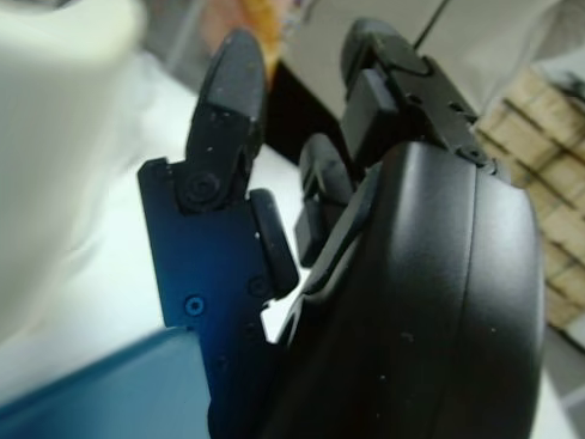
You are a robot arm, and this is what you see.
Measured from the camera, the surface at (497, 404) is five centimetres away.
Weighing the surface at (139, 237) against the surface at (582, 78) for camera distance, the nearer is the surface at (139, 237).
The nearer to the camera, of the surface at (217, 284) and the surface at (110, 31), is the surface at (217, 284).
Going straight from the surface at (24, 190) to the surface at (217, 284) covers nine centimetres.
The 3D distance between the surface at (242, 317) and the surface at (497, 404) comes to five centimetres.
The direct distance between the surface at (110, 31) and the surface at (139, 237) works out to nineteen centimetres.
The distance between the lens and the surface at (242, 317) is seven centimetres.
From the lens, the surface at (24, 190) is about twelve centimetres away.
